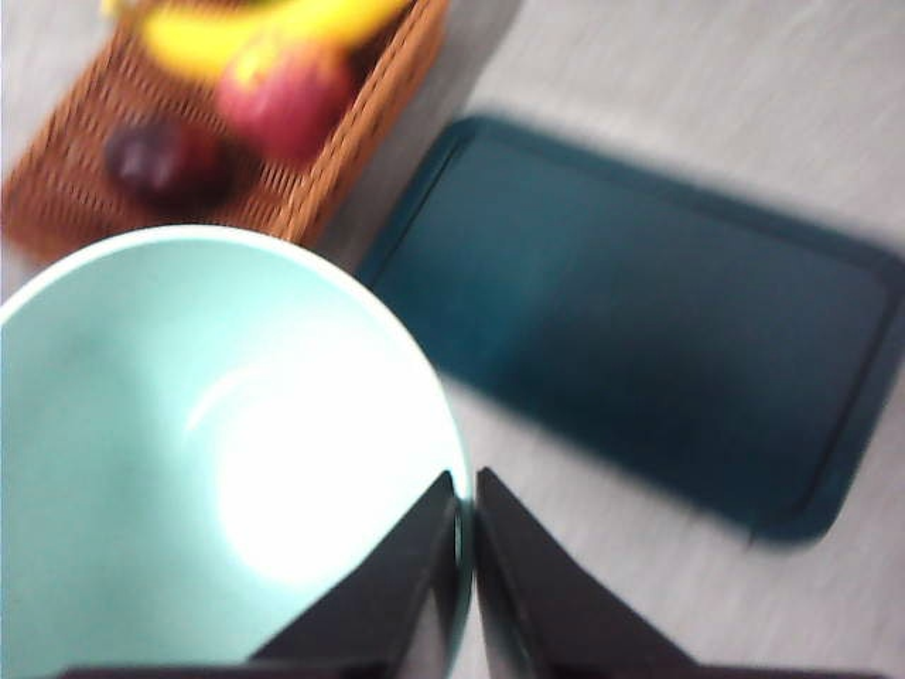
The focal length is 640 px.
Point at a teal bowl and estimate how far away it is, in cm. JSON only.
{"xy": [224, 418], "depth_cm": 17.5}
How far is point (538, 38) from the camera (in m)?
0.40
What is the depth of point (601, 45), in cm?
38.3
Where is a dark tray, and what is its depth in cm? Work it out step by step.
Location: (709, 338)
Opposite edges: (398, 208), (876, 417)
Size in the image = sqrt((876 - 398)^2 + (417 - 208)^2) = 522 px
Real size ≈ 26.4 cm
Depth = focal length * real size / size in the image = 640 * 26.4 / 522 = 32.4 cm
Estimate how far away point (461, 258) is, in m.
0.36
